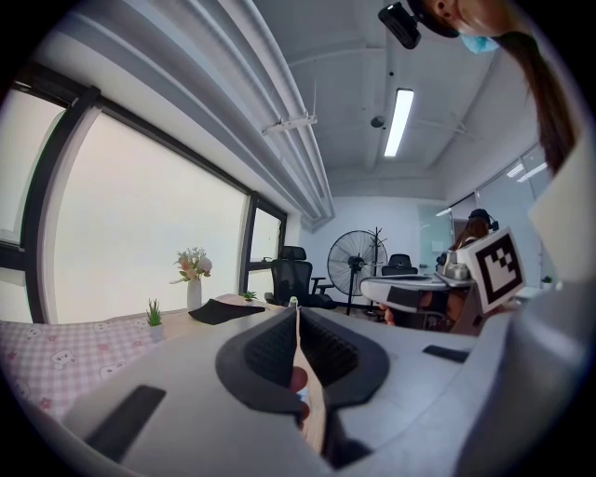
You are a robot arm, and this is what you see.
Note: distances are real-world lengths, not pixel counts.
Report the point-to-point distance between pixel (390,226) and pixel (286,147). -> The real-world distance between pixel (390,226) and pixel (286,147) is approximately 9.0 ft.
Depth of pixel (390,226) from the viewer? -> The distance from the camera to pixel (390,226) is 9.1 ft.
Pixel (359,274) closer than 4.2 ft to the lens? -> No
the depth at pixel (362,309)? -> The camera's distance to pixel (362,309) comes out to 8.9 ft.
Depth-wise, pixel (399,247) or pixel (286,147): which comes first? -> Comparing pixel (399,247) with pixel (286,147), the nearer to the camera is pixel (286,147).
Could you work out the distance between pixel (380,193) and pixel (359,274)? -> From pixel (380,193) to pixel (359,274) it is 7.5 ft.
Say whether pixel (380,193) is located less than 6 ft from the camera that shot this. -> No
